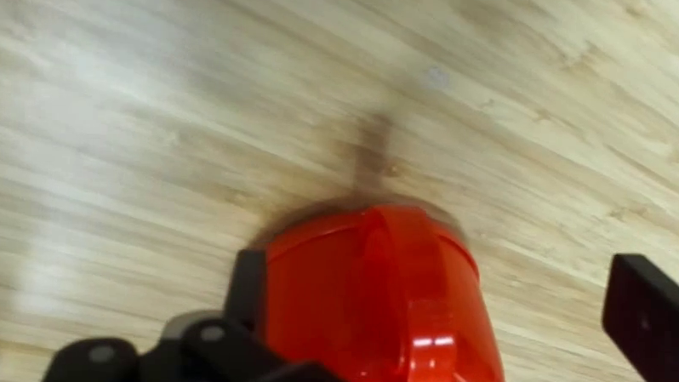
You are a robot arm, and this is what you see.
Operator: Camera distance of the handle at (426, 306)?
Robot: 18.3 cm
Operator: Looking at this photo, what's the depth of point (14, 309)?
Robot: 26.6 cm
Operator: How far does the camera sit from point (335, 188)?
Robot: 24.3 cm
Operator: the depth at point (81, 254)?
Robot: 24.7 cm
